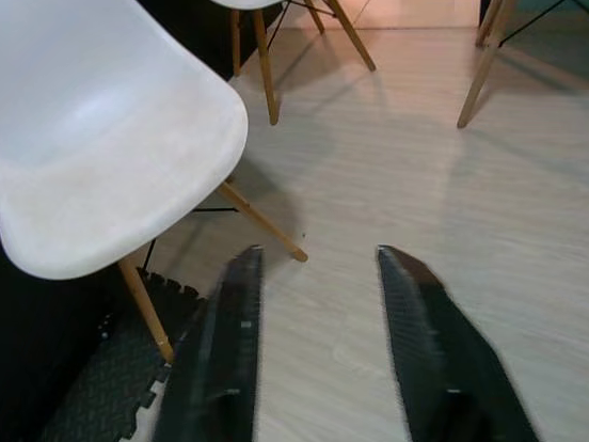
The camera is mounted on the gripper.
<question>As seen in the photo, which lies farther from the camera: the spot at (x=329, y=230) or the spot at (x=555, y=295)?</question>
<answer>The spot at (x=329, y=230)</answer>
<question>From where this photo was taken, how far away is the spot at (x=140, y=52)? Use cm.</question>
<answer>83.6 centimeters</answer>
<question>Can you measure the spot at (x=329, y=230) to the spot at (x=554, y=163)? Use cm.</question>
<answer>50.2 centimeters</answer>
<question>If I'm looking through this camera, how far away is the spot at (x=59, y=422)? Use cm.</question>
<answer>92.4 centimeters</answer>
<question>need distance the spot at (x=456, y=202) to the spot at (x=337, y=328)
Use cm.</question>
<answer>37.6 centimeters</answer>
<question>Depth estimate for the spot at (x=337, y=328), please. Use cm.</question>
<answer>89.0 centimeters</answer>
